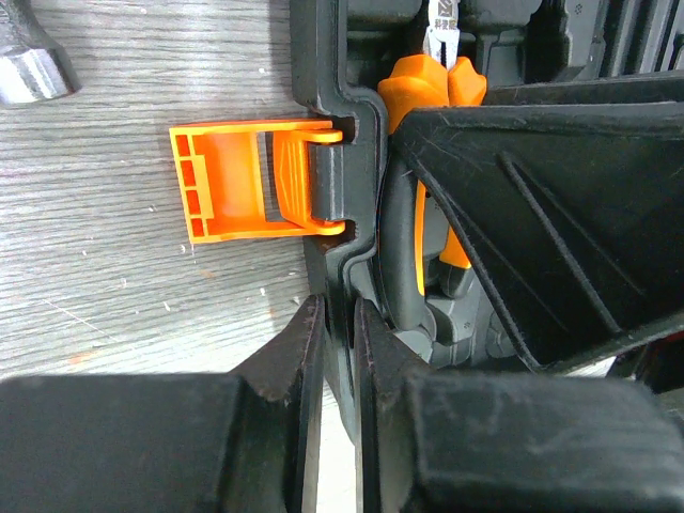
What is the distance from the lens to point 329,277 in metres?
0.13

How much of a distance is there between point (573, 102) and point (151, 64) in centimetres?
11.9

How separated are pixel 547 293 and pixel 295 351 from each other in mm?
60

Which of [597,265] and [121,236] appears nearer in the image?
[597,265]

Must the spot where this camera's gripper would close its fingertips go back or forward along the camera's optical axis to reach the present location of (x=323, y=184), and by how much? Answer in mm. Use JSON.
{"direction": "back", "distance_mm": 29}

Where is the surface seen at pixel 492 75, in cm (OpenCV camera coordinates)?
(5.8, -7.0, 16.0)

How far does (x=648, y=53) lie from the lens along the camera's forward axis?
6.61 inches

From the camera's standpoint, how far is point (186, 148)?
124 millimetres

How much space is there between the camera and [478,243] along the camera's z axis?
11.1 centimetres

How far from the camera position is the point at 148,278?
0.14m

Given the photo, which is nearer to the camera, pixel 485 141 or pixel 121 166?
pixel 485 141

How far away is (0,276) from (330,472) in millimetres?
173

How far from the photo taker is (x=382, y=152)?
0.12m

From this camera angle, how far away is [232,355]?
0.543ft

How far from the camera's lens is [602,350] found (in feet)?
0.29

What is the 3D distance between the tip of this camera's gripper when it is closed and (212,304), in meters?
0.05

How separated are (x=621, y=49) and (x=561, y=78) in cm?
2.9

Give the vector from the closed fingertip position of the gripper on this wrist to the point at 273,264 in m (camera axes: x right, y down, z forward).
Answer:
(-0.024, -0.015, 0.010)

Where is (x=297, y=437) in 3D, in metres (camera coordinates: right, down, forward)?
(-0.008, 0.031, 0.071)

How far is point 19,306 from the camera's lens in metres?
0.12

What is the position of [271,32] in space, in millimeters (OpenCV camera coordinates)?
(-22, -70, 130)

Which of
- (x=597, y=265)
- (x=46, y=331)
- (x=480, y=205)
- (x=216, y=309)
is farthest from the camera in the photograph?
(x=216, y=309)

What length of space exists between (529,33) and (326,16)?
0.10 m

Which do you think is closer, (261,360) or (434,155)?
(261,360)

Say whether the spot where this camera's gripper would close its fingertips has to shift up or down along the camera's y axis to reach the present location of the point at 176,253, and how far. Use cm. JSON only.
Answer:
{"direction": "up", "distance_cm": 1.8}

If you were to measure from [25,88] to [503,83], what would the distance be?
157 mm

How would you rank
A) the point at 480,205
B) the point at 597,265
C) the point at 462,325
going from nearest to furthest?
the point at 597,265
the point at 480,205
the point at 462,325
